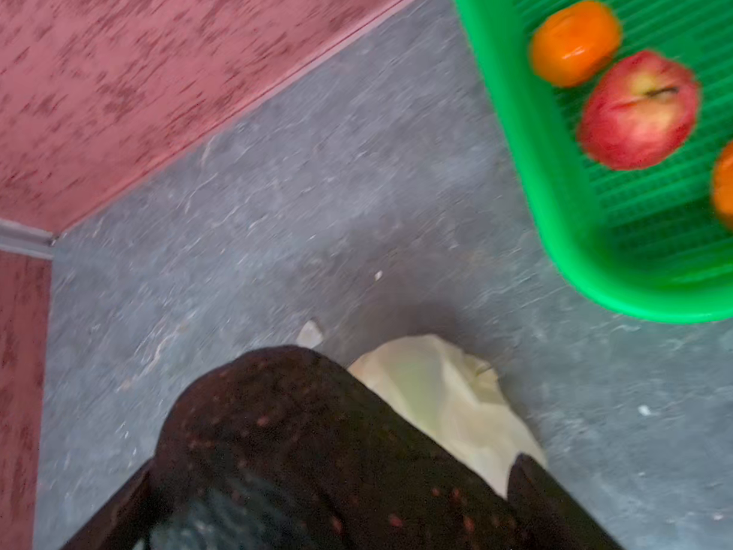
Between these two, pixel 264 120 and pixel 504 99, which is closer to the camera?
pixel 504 99

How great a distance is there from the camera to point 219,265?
1.734ft

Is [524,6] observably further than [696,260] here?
Yes

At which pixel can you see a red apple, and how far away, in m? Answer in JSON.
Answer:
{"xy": [637, 111], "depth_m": 0.276}

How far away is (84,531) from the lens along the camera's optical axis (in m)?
0.064

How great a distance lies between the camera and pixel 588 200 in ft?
1.113

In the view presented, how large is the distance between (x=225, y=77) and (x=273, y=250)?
241 millimetres

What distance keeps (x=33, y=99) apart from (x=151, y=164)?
0.588ft

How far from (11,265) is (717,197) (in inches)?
40.10

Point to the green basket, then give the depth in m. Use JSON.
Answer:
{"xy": [481, 27], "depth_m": 0.307}

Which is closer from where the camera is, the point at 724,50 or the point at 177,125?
the point at 724,50

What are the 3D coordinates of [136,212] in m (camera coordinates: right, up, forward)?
(-0.384, 0.098, 0.637)

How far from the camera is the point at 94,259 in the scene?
672 mm

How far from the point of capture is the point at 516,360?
1.153ft

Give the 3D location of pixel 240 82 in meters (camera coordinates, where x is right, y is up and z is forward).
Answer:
(-0.178, 0.254, 0.542)

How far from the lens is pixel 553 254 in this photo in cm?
26.1

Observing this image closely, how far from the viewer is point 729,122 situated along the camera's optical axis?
1.014ft

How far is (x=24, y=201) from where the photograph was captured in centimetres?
66.2

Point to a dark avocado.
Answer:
(311, 450)

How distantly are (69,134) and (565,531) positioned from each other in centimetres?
71.0
